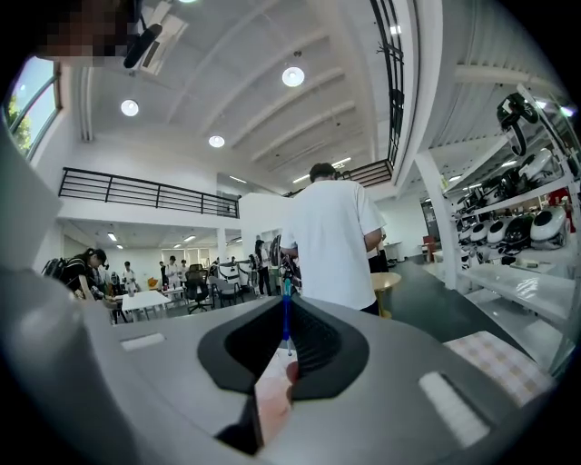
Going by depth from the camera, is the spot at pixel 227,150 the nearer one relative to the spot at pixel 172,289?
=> No.
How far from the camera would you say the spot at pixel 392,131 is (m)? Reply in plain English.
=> Around 2.69 metres.
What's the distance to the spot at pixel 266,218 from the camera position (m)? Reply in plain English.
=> Roughly 4.55 metres from the viewpoint.
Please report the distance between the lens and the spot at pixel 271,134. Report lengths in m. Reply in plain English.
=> 5.20 metres.
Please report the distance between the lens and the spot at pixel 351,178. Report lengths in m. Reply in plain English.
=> 4.80 metres.
